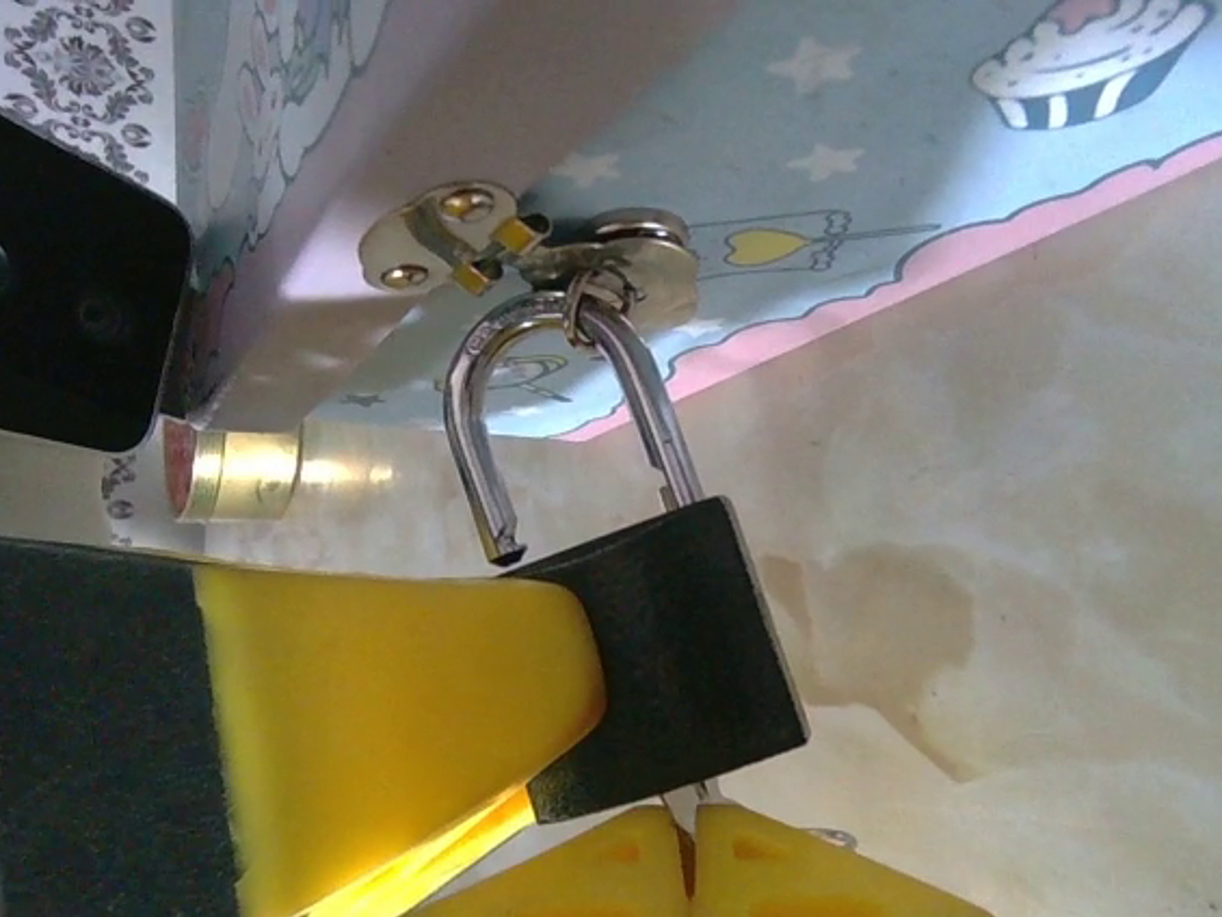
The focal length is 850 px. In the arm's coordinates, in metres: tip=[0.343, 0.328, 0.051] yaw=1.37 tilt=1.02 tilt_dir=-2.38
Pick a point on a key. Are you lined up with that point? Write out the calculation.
Key: at (680, 807)
Going straight down, the gripper lands at: (908, 794)
Offset right in the picture ≈ 0.003 m
Offset up in the picture ≈ 0.006 m
Picture right, in the arm's axes = (cos(yaw), sin(yaw)) = (cos(1.37), sin(1.37)) = (0.199, 0.980)
Picture up, in the arm's axes = (-sin(yaw), cos(yaw)) = (-0.980, 0.199)
Move = offset right × picture right + offset up × picture up = 0.003 × (0.199, 0.980) + 0.006 × (-0.980, 0.199) = (-0.005, 0.004) m
Target = tip + move = (0.343, 0.328) + (-0.005, 0.004) = (0.338, 0.332) m
Distance to move = √((-0.005)² + 0.004²) = 0.006 m
Lined up (within 0.02 m)? 0.006 < 0.02, so yes
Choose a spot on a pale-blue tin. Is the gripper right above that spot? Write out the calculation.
Pale-blue tin: at (1026, 130)
Going straight down, the gripper lands at: (908, 794)
Offset right in the picture ≈ 0.033 m
Offset up in the picture ≈ 0.072 m
Picture right, in the arm's axes = (cos(yaw), sin(yaw)) = (cos(1.37), sin(1.37)) = (0.199, 0.980)
Picture up, in the arm's axes = (-sin(yaw), cos(yaw)) = (-0.980, 0.199)
Move = offset right × picture right + offset up × picture up = 0.033 × (0.199, 0.980) + 0.072 × (-0.980, 0.199) = (-0.064, 0.047) m
Target = tip + move = (0.343, 0.328) + (-0.064, 0.047) = (0.279, 0.375) m
Distance to move = √((-0.064)² + 0.047²) = 0.079 m
Lined up (within 0.02 m)? 0.079 ≥ 0.02, so no
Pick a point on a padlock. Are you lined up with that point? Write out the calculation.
Padlock: at (658, 639)
Going straight down, the gripper lands at: (908, 794)
Offset right in the picture ≈ 0.002 m
Offset up in the picture ≈ 0.024 m
Picture right, in the arm's axes = (cos(yaw), sin(yaw)) = (cos(1.37), sin(1.37)) = (0.199, 0.980)
Picture up, in the arm's axes = (-sin(yaw), cos(yaw)) = (-0.980, 0.199)
Move = offset right × picture right + offset up × picture up = 0.002 × (0.199, 0.980) + 0.024 × (-0.980, 0.199) = (-0.023, 0.007) m
Target = tip + move = (0.343, 0.328) + (-0.023, 0.007) = (0.320, 0.335) m
Distance to move = √((-0.023)² + 0.007²) = 0.024 m
Lined up (within 0.02 m)? 0.024 ≥ 0.02, so no
